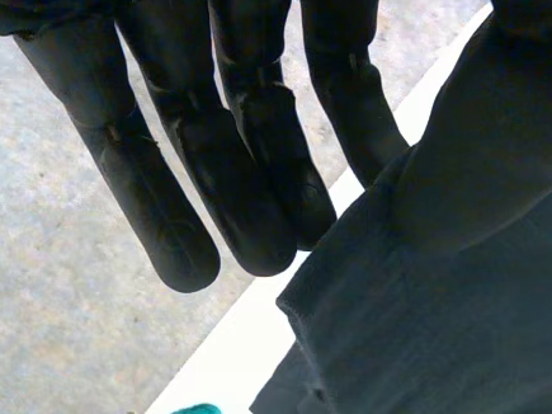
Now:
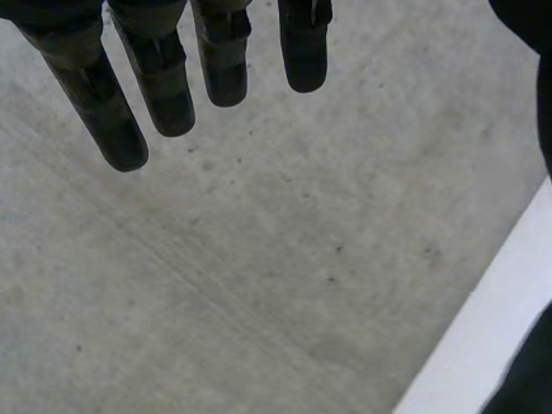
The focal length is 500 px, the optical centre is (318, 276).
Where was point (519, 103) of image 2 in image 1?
[412, 13]
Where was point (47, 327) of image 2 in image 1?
[12, 154]
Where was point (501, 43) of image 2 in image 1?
out of view
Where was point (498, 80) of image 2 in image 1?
out of view
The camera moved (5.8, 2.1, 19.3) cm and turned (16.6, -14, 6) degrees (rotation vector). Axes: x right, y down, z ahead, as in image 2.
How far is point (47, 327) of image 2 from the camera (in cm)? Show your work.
Match in image 1: (12, 154)
Lens distortion: small
Without the rotation = (12, 154) rotated by (-16.6, 14, -6) degrees = (162, 329)
Disparity in x = 162 - 47 = 115 px
Pixels from centre = 162 - 318 = -156 px
Depth = (focal length * move right - pixels from centre * move ahead) / disparity = (500 * 5.8 - (-156) * 19.3) / 115 = (2900 - (-3010.8)) / 115 = 5910.8 / 115 = 51.4 cm
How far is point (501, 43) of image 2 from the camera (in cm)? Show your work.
Match in image 1: out of view, so can't triangulate
Estimated depth ~ 73.9 cm
